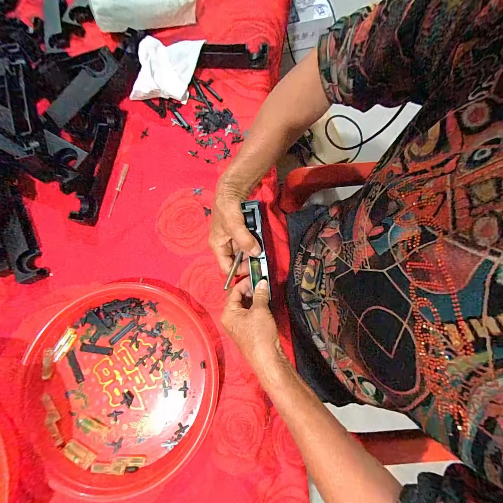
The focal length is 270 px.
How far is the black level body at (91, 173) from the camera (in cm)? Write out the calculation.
Opposite edges: (112, 108), (78, 223)
Physical size across the view: about 18.6 cm
Apparent size = sqrt((112 - 78)^2 + (223 - 108)^2) = 120 px
Depth = focal length * physical size / apparent size = 270 * 18.6 / 120 = 41.9 cm
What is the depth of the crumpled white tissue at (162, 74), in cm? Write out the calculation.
Opposite edges: (152, 36), (140, 100)
Physical size across the view: about 10.7 cm
Apparent size = sqrt((152 - 140)^2 + (100 - 36)^2) = 65 px
Depth = focal length * physical size / apparent size = 270 * 10.7 / 65 = 44.4 cm
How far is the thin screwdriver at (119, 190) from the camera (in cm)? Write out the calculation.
Opposite edges: (127, 163), (109, 218)
Physical size across the view: about 9.1 cm
Apparent size = sqrt((127 - 109)^2 + (218 - 163)^2) = 58 px
Depth = focal length * physical size / apparent size = 270 * 9.1 / 58 = 42.4 cm
